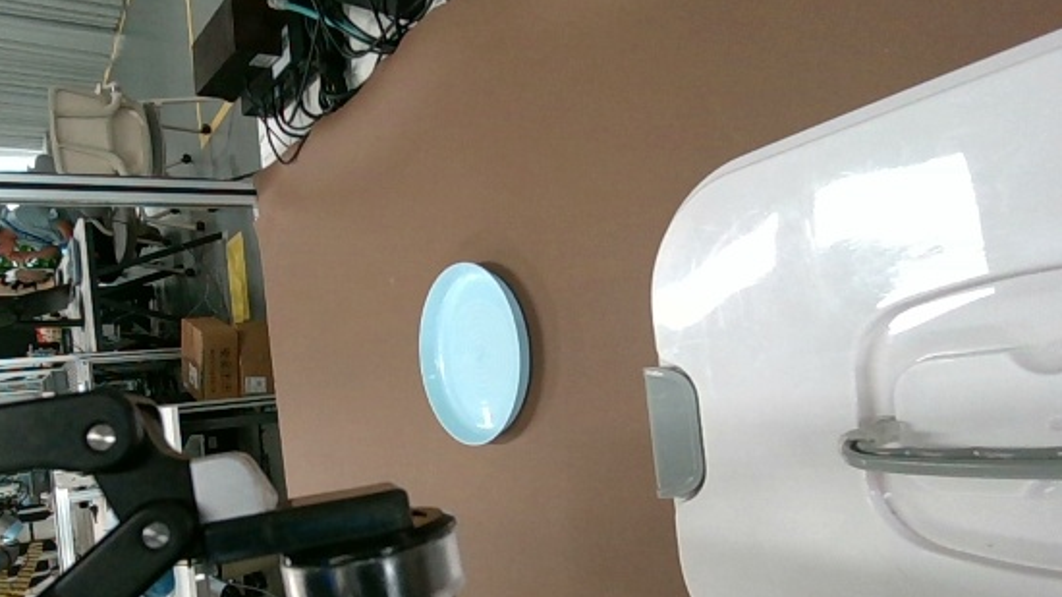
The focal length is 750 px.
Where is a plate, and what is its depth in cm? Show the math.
Position in the image: (472, 329)
Edge pixels: (475, 265), (475, 445)
Span in the image = 445 − 265 = 180 px
Real span ≈ 18.5 cm
Depth = focal length × real span / span in the image = 750 × 18.5 / 180 = 77.1 cm
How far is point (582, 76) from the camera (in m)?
0.615
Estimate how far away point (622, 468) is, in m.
0.617
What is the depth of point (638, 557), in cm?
61.0
